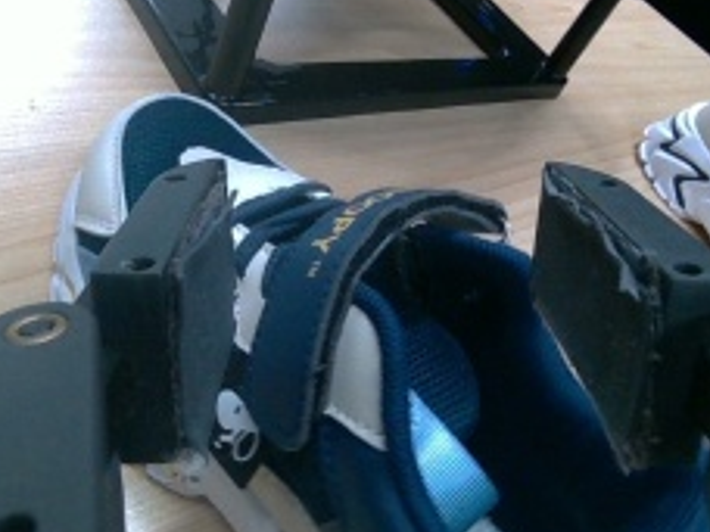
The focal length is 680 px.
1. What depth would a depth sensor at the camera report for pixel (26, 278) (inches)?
8.4 inches
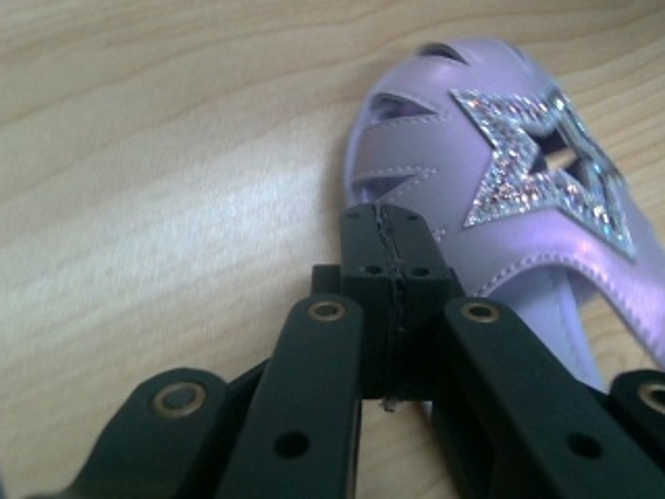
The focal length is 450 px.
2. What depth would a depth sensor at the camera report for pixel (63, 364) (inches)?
4.2 inches
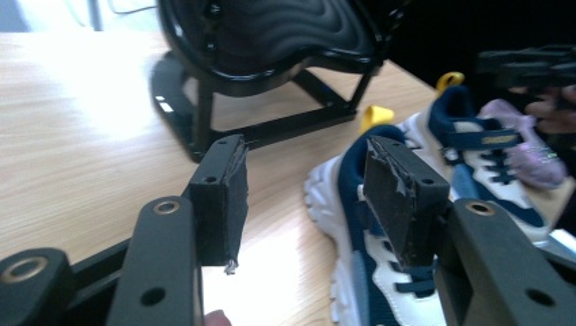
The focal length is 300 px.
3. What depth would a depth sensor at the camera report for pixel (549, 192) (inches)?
17.9 inches
